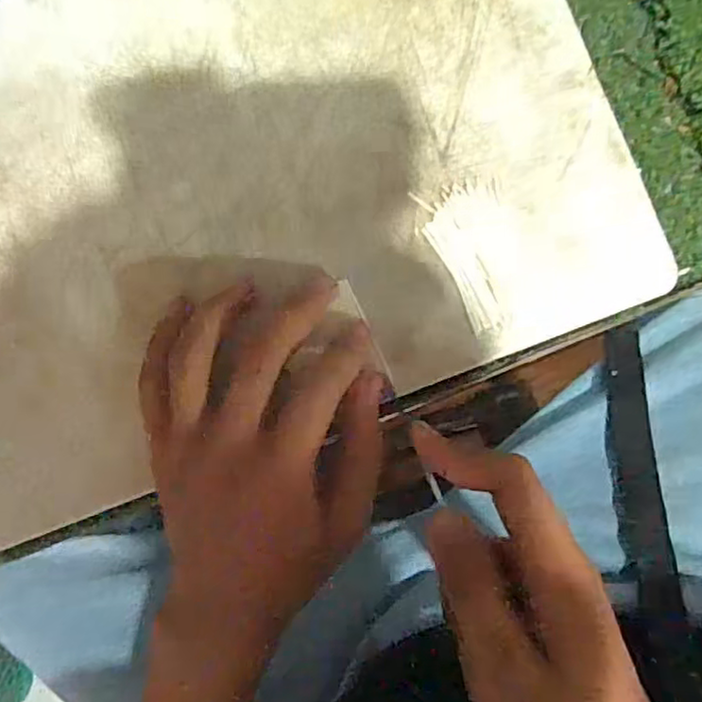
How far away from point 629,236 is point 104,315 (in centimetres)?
22.5

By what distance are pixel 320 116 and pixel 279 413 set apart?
13.0 centimetres

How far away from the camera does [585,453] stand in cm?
47.4

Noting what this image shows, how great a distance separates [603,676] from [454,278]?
6.21 inches

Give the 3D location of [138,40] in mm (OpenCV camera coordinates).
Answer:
(-94, -135, 293)

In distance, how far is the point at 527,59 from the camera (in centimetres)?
28.1

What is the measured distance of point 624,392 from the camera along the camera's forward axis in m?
0.485

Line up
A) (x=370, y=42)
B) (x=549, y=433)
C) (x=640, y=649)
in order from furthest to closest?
(x=549, y=433), (x=640, y=649), (x=370, y=42)

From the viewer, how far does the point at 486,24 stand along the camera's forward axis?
0.283 metres

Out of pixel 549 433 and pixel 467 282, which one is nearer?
pixel 467 282

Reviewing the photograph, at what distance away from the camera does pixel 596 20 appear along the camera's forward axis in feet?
0.956

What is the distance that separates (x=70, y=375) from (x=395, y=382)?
147 mm

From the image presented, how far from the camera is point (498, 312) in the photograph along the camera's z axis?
27.7 centimetres

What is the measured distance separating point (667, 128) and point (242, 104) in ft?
0.581

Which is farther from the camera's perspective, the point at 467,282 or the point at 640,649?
the point at 640,649

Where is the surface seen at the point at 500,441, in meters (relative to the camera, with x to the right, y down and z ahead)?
(0.109, 0.069, 0.494)

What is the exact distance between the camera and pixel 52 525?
0.965 feet

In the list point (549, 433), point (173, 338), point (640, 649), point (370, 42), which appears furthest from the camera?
point (549, 433)

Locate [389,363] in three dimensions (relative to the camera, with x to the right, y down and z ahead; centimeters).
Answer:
(1.6, 0.6, 28.2)

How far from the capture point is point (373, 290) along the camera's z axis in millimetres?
284

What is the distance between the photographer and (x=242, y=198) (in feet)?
0.949

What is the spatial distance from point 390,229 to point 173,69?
118mm

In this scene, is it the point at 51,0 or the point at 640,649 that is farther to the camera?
the point at 640,649
